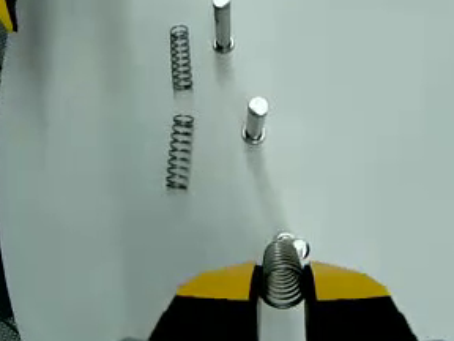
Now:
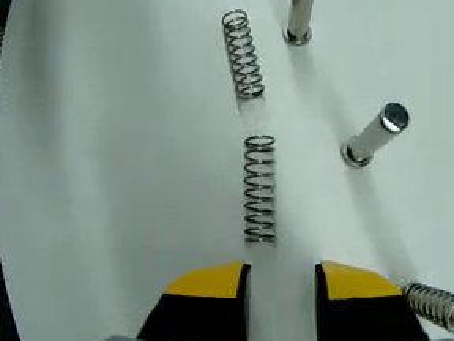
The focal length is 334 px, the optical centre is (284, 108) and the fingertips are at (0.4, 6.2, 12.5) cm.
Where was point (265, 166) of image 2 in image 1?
[185, 136]
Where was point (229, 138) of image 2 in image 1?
[164, 115]
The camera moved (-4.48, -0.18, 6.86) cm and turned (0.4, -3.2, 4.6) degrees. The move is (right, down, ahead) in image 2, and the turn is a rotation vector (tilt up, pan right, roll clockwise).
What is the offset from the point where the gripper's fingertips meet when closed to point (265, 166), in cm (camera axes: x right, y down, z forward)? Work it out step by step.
Same point in image 1: (185, 136)
Lens distortion: too large to triangulate
Estimated depth ~ 16.6 cm
Right of the camera = (x - centre x) * depth / focal length = (265 - 284) * 16.6 / 334 = -0.9 cm
Down from the camera = (y - centre y) * depth / focal length = (166 - 108) * 16.6 / 334 = 2.9 cm
Offset = (right, down, depth) - fingertips = (-0.9, 2.9, 16.6) - (0.4, 6.2, 12.5) = (-1.3, -3.3, 4.1) cm
Between the fingers? no
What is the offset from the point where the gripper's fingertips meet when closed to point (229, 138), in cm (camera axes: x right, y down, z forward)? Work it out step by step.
Same point in image 1: (164, 115)
Lens distortion: too large to triangulate
Estimated depth ~ 17.1 cm
Right of the camera = (x - centre x) * depth / focal length = (229 - 284) * 17.1 / 334 = -2.8 cm
Down from the camera = (y - centre y) * depth / focal length = (138 - 108) * 17.1 / 334 = 1.5 cm
Offset = (right, down, depth) - fingertips = (-2.8, 1.5, 17.1) - (0.4, 6.2, 12.5) = (-3.2, -4.7, 4.6) cm
Between the fingers? no
